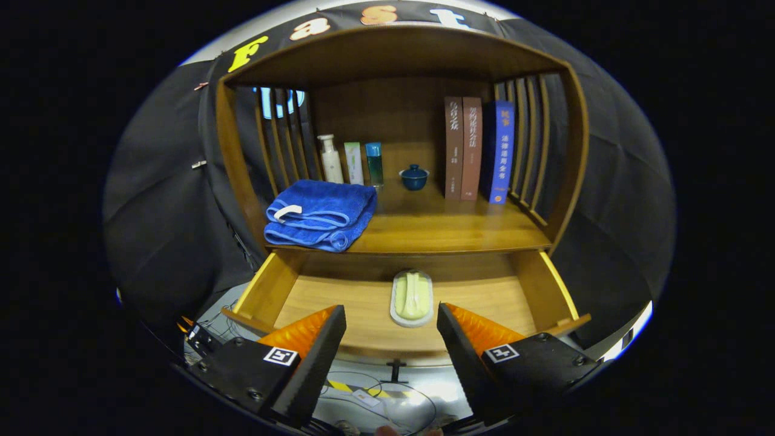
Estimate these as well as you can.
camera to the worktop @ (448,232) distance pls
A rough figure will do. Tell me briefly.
Around 13 inches.

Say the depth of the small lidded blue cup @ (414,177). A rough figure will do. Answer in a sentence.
It's roughly 17 inches from the lens.

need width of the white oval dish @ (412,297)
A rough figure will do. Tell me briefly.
Best guess: 3 inches.

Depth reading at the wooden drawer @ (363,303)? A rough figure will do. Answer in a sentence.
The wooden drawer @ (363,303) sits about 13 inches away.

